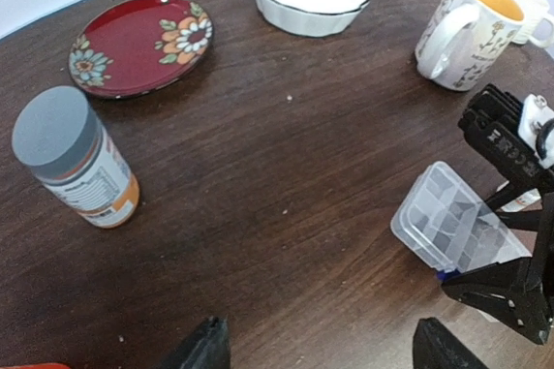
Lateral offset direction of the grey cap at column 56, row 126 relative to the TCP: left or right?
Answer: Left.
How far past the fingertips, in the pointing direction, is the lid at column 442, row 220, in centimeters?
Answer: About 11.2 cm.
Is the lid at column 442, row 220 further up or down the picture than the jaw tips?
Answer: The lid at column 442, row 220 is further up in the picture.
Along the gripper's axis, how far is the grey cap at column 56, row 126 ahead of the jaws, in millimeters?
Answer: Around 65 mm to go.
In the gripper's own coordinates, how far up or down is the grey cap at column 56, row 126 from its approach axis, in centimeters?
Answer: Go 5.2 cm up.
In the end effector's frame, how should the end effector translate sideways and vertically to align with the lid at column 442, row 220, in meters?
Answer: Move 0.081 m to the right and 0.031 m down.
